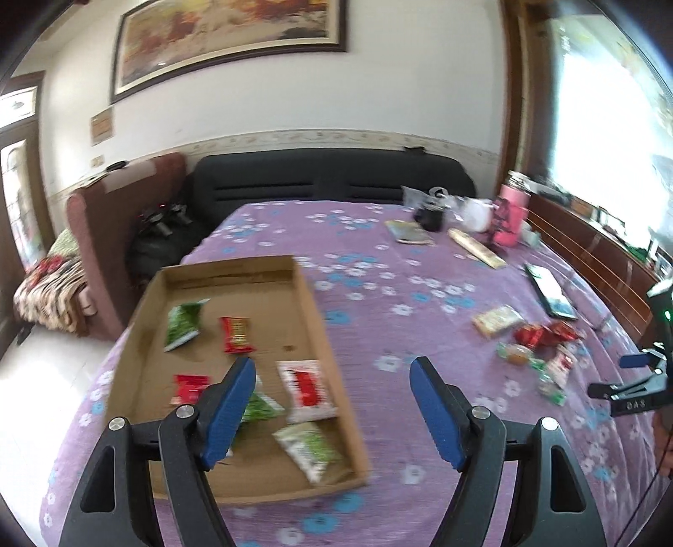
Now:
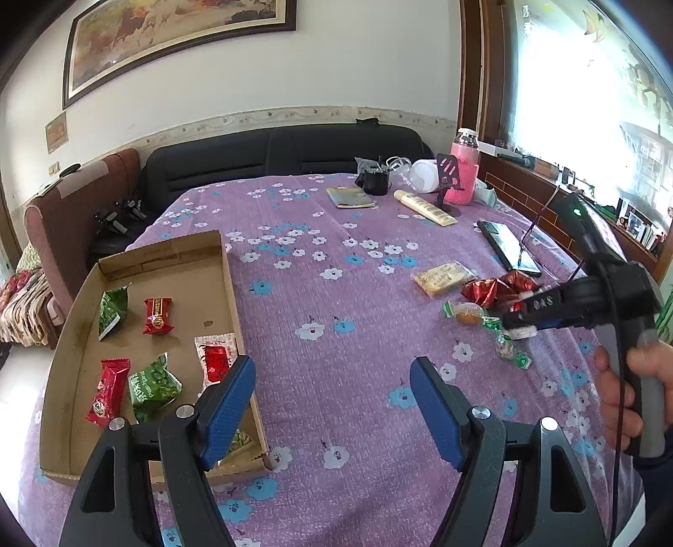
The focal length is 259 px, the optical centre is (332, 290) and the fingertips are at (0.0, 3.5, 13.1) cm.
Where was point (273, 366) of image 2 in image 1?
[356, 393]
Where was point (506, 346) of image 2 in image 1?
[547, 385]
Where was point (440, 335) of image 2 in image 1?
[495, 372]
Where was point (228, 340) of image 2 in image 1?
[313, 367]
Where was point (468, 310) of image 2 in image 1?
[518, 352]
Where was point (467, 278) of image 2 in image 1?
[517, 322]
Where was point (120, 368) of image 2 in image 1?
[198, 385]
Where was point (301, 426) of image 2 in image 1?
[384, 447]
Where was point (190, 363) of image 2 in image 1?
[275, 386]
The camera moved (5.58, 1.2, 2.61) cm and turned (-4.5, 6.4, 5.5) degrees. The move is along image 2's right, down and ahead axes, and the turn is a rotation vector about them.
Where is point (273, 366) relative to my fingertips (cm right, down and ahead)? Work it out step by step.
Match in image 1: (356, 393)
Lens distortion: too large to triangulate
Depth ≈ 21.1 cm
Right of the camera ≈ -5.1 cm
Down from the camera ≈ 6.5 cm
Offset = (right, down, depth) - fingertips = (-5.1, 6.5, 21.1) - (0.0, 3.5, 13.1) = (-5.1, 3.0, 8.0) cm
Between the fingers? no
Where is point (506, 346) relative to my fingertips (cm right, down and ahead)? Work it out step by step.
Match in image 1: (547, 385)
Lens distortion: too large to triangulate
Depth ≈ 21.1 cm
Right of the camera ≈ 17.4 cm
Down from the camera ≈ 5.6 cm
Offset = (right, down, depth) - fingertips = (17.4, 5.6, 21.1) - (0.0, 3.5, 13.1) = (17.4, 2.1, 8.0) cm
Between the fingers? no
